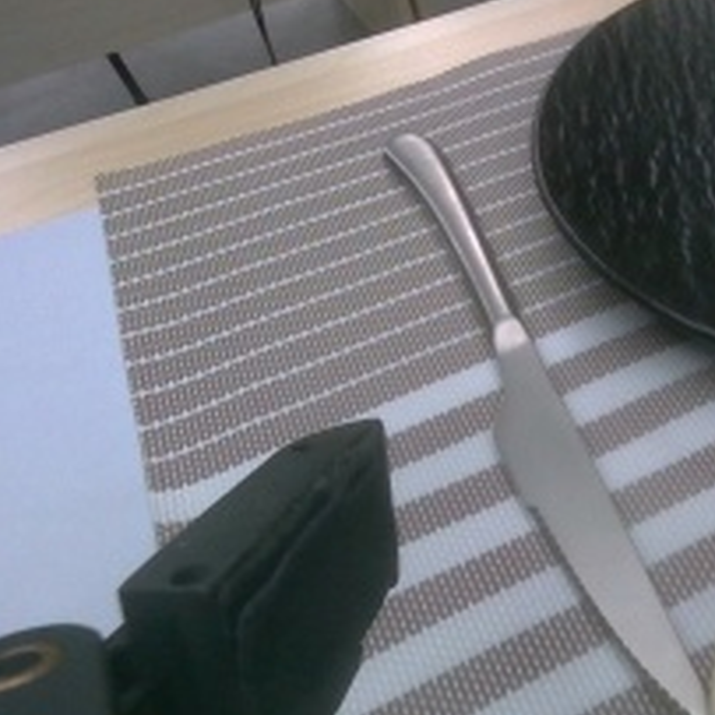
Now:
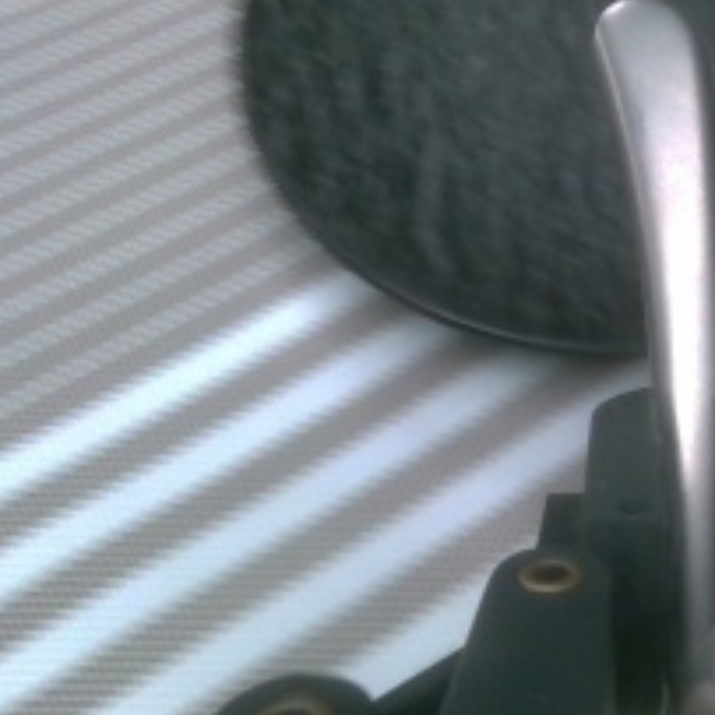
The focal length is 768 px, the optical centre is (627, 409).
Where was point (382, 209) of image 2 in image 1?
[656, 257]
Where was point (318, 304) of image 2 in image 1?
[596, 333]
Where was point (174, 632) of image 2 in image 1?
[456, 593]
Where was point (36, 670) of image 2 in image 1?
hidden
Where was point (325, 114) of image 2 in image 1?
[608, 189]
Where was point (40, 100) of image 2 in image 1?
[372, 183]
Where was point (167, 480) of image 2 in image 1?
[456, 466]
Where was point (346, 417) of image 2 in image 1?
[614, 426]
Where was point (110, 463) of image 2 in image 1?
[410, 448]
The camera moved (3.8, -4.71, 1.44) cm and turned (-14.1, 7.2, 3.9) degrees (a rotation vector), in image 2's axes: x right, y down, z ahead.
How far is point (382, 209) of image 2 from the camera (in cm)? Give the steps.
In image 1: (656, 257)
Lens distortion: small
With the camera's turn undone = (656, 257) rotated by (14.1, -7.2, -3.9) degrees = (539, 46)
Shift in y = 46 - 209 = -163 px
Pixels from centre = 46 - 409 = -363 px
Depth = (focal length × move down - pixels from centre × move ahead) / shift = (768 × (-4.71) - (-363) × 1.44) / (-163) = (-3617.28 - (-522.72)) / (-163) = -3094.56 / (-163) = 19.0 cm
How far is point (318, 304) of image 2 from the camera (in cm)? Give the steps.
In image 1: (596, 333)
Lens distortion: small
With the camera's turn undone = (596, 333) rotated by (14.1, -7.2, -3.9) degrees = (481, 137)
Shift in y = 137 - 304 = -167 px
Pixels from centre = 137 - 409 = -272 px
Depth = (focal length × move down - pixels from centre × move ahead) / shift = (768 × (-4.71) - (-272) × 1.44) / (-167) = (-3617.28 - (-391.68)) / (-167) = -3225.6 / (-167) = 19.3 cm
